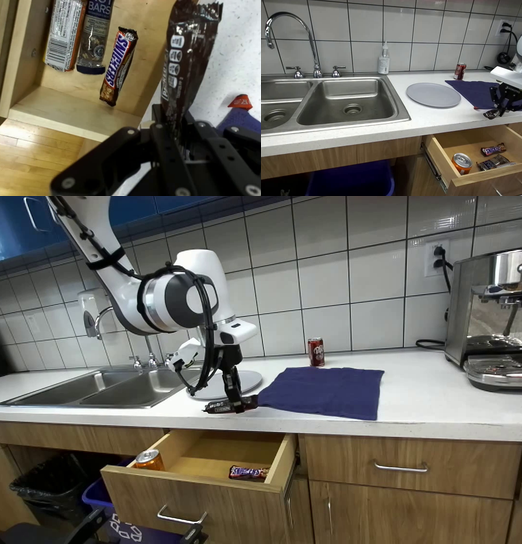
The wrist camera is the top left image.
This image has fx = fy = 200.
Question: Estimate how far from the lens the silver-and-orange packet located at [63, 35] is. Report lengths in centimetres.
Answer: ~27.6 centimetres

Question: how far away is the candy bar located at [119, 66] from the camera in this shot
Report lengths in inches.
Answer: ~11.6 inches

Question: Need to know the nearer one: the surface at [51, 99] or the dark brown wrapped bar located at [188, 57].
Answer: the dark brown wrapped bar located at [188, 57]

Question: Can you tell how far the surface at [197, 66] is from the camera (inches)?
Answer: ~4.6 inches

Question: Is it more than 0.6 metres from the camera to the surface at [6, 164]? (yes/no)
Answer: yes

